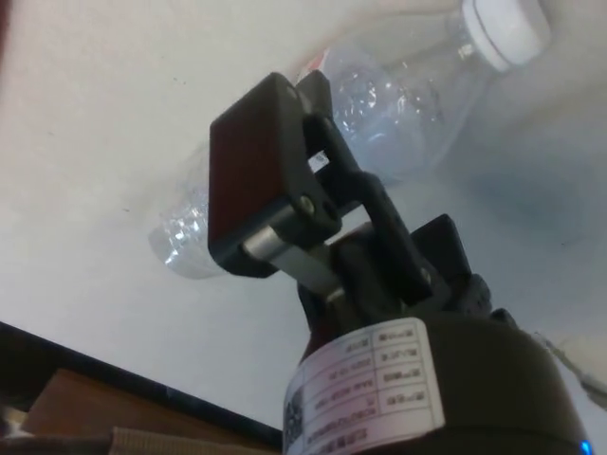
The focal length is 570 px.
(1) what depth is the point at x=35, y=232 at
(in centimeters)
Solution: About 44.2 cm.
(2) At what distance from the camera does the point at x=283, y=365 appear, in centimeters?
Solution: About 54.9 cm.
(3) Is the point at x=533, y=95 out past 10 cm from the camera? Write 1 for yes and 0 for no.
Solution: 1
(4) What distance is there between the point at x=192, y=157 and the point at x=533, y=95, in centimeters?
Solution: About 18.9 cm.
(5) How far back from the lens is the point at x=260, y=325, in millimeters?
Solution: About 494 mm.
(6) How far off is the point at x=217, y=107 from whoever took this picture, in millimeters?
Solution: About 309 mm.
